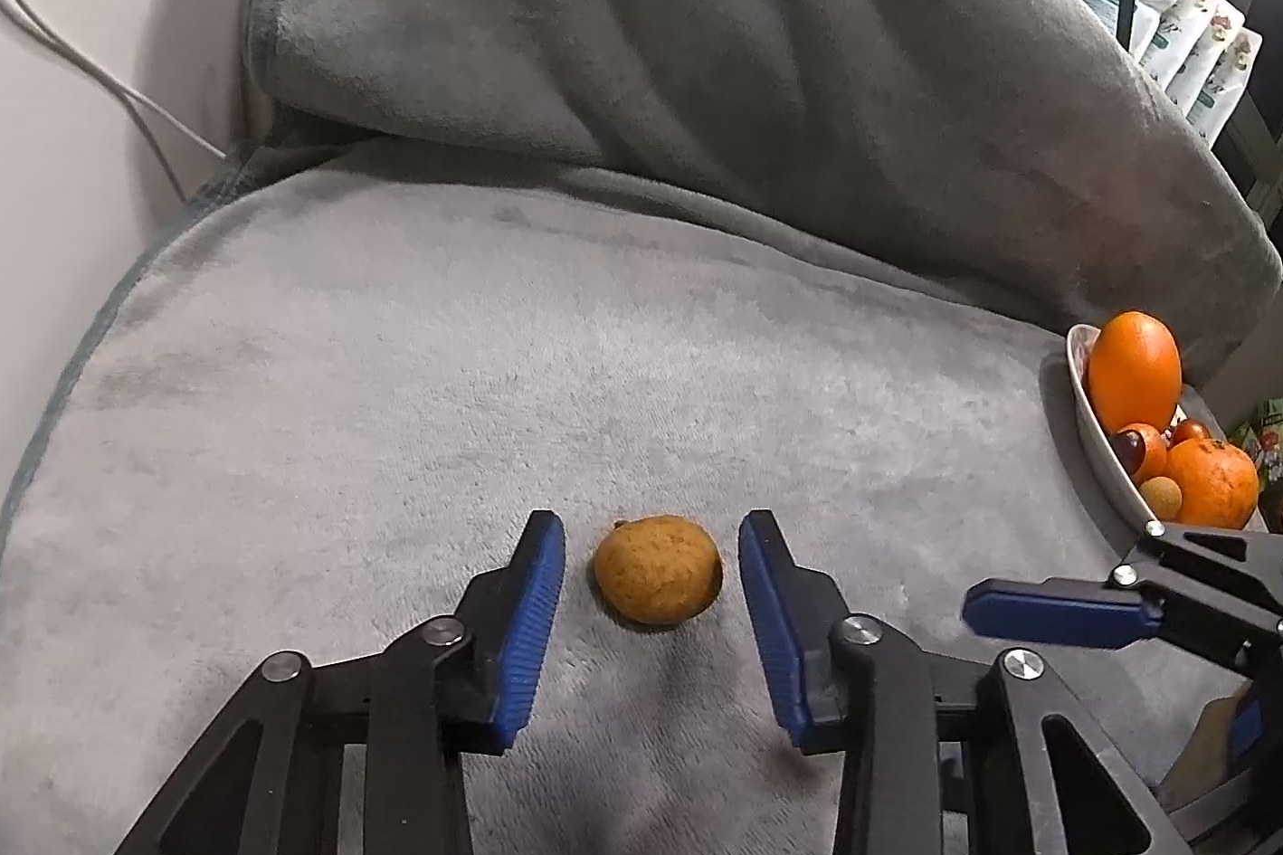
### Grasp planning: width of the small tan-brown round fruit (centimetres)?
3.0

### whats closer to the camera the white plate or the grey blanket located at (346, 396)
grey blanket

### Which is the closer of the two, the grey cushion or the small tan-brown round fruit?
small tan-brown round fruit

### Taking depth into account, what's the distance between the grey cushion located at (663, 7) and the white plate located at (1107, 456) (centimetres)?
27.6

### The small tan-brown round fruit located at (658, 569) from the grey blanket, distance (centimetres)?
9.9

